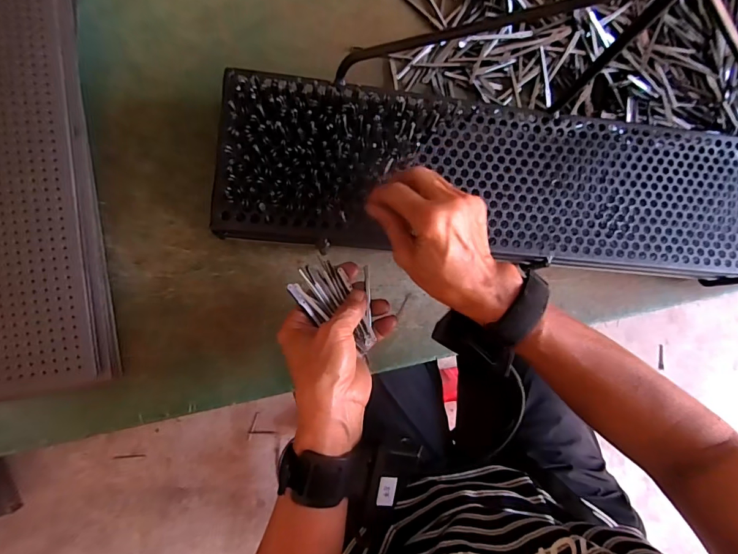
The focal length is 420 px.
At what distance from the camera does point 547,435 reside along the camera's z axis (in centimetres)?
44.7

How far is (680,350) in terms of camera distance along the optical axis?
1008mm

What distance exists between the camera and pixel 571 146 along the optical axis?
39.7 cm

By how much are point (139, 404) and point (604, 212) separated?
0.48 m

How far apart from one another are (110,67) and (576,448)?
62.9cm

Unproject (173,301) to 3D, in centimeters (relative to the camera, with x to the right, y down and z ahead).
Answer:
(-18.7, 2.5, 41.8)

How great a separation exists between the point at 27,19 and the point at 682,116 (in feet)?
2.14

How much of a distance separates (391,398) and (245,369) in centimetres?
16.3

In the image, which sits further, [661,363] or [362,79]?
[661,363]

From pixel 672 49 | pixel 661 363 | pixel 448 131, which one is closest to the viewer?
pixel 448 131

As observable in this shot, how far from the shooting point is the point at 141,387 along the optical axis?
40.5 cm

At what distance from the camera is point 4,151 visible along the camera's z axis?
15.20 inches

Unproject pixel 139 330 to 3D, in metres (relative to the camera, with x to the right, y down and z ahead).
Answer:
(-0.217, 0.053, 0.413)

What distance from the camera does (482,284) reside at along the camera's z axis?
0.30m

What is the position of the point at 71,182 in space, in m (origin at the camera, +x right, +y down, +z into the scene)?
(-0.261, -0.082, 0.392)

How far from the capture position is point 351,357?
302 mm

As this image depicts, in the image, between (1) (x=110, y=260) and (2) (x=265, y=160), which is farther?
(1) (x=110, y=260)

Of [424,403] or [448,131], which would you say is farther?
[424,403]

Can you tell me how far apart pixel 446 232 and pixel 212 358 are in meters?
0.26

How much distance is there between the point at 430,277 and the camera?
12.06 inches

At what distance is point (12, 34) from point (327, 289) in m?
0.36

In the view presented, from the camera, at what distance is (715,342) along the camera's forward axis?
1012mm

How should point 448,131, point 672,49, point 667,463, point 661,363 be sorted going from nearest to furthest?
point 667,463 < point 448,131 < point 672,49 < point 661,363
